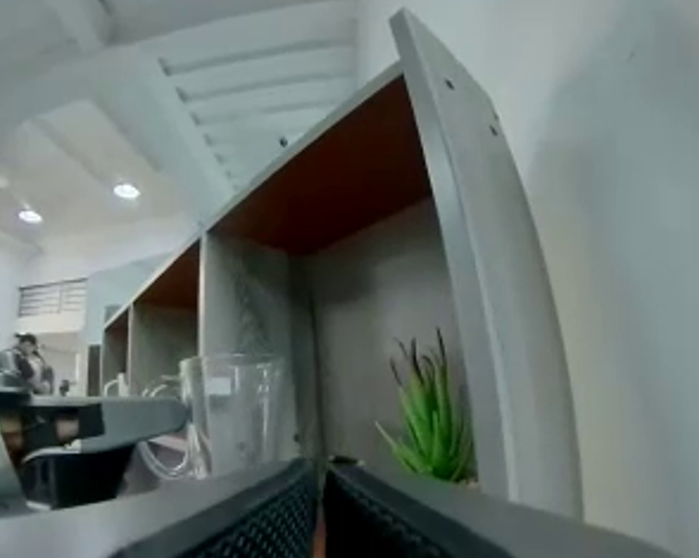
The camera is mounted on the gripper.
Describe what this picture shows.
A gripper's dark jaws point towards a grey shelving unit with a clear glass mug and a spiky green plant, in a bright white room with a person in the background.
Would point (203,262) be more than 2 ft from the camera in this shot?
Nope.
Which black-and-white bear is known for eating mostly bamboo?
The giant panda
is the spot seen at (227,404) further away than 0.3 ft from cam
Yep.
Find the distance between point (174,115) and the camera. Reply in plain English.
Point (174,115) sits 6.4 ft from the camera.
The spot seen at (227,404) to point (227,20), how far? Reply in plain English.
The segment joining the spot seen at (227,404) and point (227,20) has a length of 5.8 ft.
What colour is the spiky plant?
Green with dark tips
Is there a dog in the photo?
No, there is no dog in view.
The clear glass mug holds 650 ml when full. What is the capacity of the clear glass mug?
650 ml
